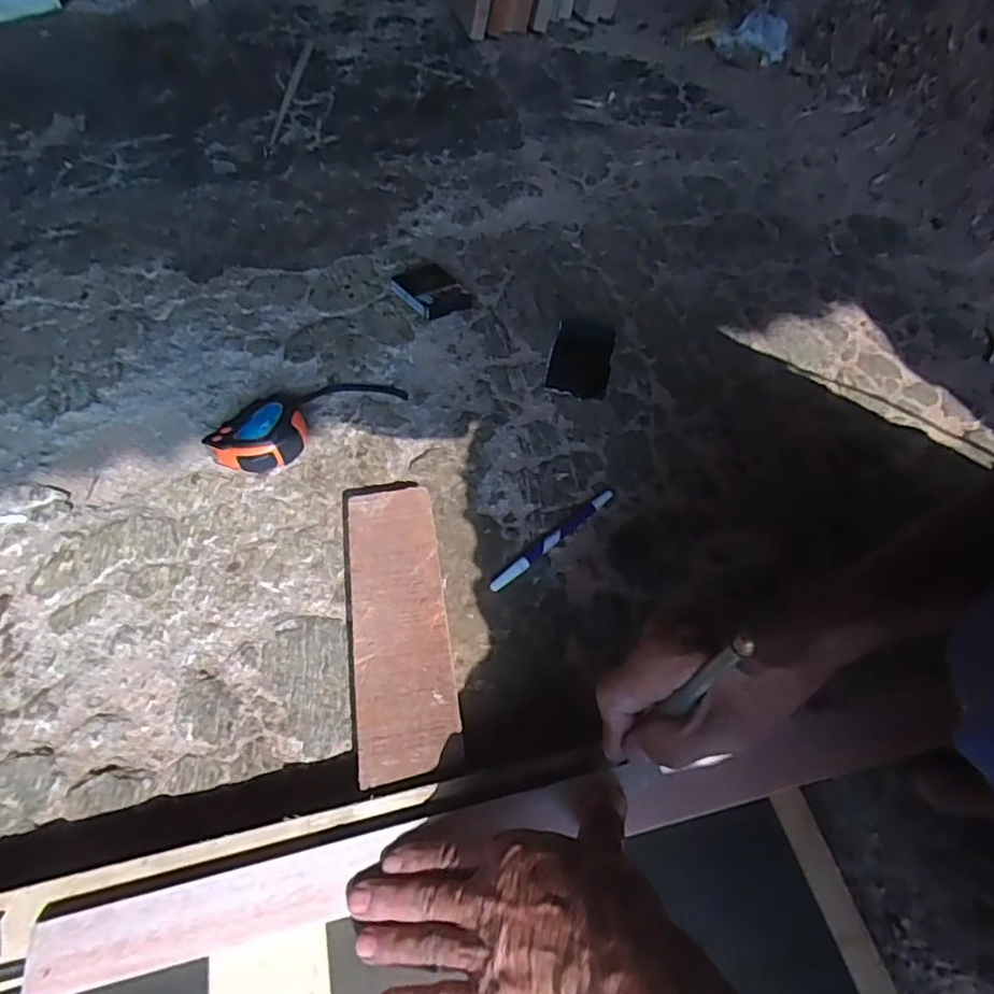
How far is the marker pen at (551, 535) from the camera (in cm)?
56.4
